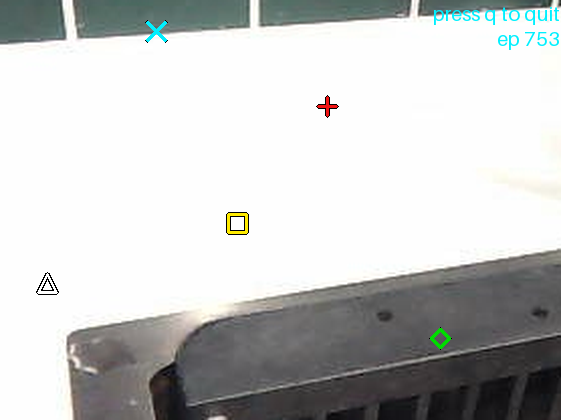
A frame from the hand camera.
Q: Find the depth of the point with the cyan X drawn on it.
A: 40.5 centimetres.
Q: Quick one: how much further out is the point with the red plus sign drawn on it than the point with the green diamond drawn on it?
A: 11.2 centimetres.
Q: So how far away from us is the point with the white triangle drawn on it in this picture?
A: 36.2 centimetres.
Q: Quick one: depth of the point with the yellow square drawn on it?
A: 39.7 centimetres.
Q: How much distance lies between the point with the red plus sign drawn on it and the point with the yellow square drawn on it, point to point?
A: 8.2 centimetres.
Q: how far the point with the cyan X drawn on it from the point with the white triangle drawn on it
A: 11.8 centimetres.
